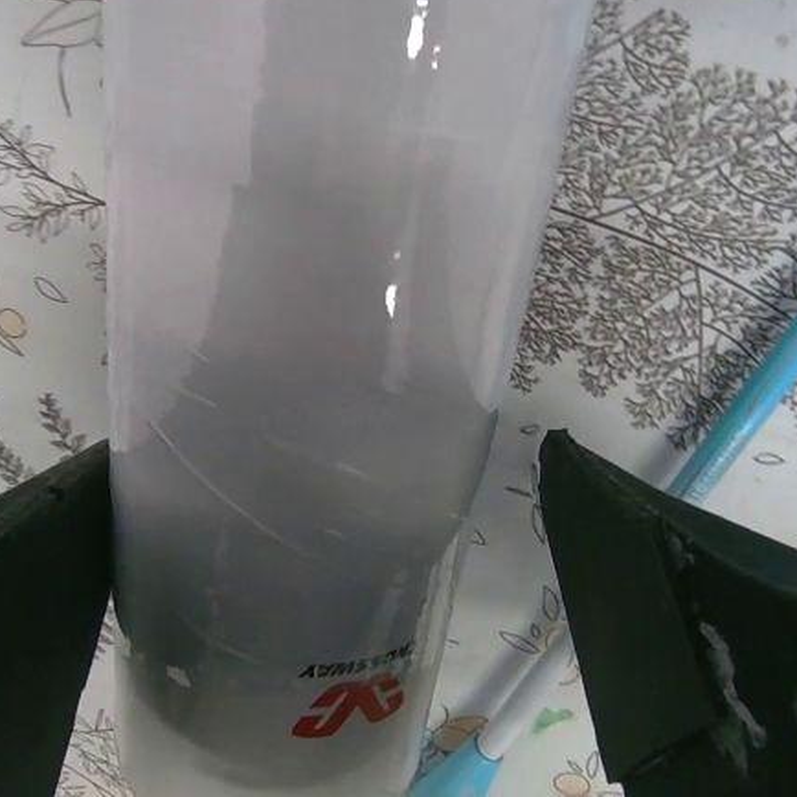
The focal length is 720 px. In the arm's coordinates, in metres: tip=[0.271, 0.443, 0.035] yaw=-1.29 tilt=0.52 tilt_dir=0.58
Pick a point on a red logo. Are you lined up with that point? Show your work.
Red logo: pixel (375, 696)
Going straight down, the gripper lands at: (335, 457)
Error right in the picture ≈ 0.014 m
Error up in the picture ≈ -0.028 m
Picture right, in the arm's axes = (cos(yaw), sin(yaw)) = (cos(-1.29), sin(-1.29)) = (0.277, -0.961)
Picture up, in the arm's axes = (-sin(yaw), cos(yaw)) = (0.961, 0.277)
Move = error right * picture right + error up * picture up = 0.014 * (0.277, -0.961) + (-0.028) * (0.961, 0.277) = (-0.023, -0.021) m
New position = tip + move = (0.271, 0.443) + (-0.023, -0.021) = (0.248, 0.422) m
Distance to move = sqrt((-0.023)^2 + (-0.021)^2) = 0.031 m
Lined up (within 0.02 m)? 0.031 >= 0.02, so no
